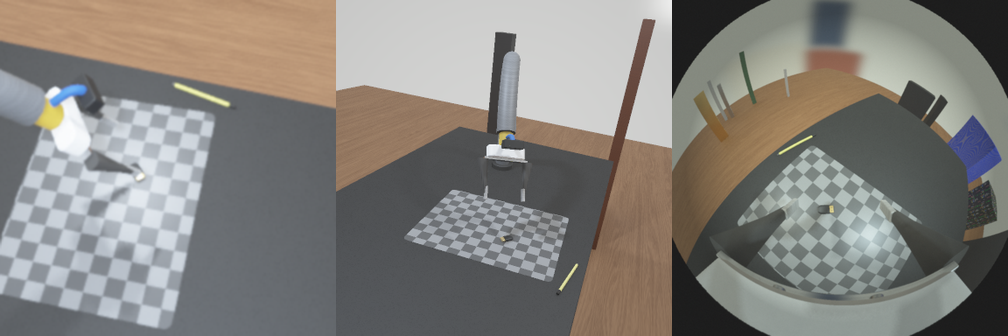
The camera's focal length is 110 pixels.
- Give me the range from the camera to the pen located at column 796, row 144.
[A] 15.2cm
[B] 7.1cm
[C] 32.8cm
[D] 3.3cm
- [C] 32.8cm
- How far does the plug located at column 825, row 209 lie from the point of view of this shot?
[A] 35.2cm
[B] 24.4cm
- [B] 24.4cm
- Depth check: which is nearer the camera, the surface at column 718, row 193 or the surface at column 801, row 216?
[A] the surface at column 718, row 193
[B] the surface at column 801, row 216
- [B] the surface at column 801, row 216
- The surface at column 786, row 201 is less than 20cm from camera, true?
[A] Yes
[B] No
- [B] No
- From where this photo was taken, how far away is the surface at column 853, row 267?
[A] 4.0cm
[B] 18.9cm
[C] 8.7cm
[D] 1.9cm
- [B] 18.9cm
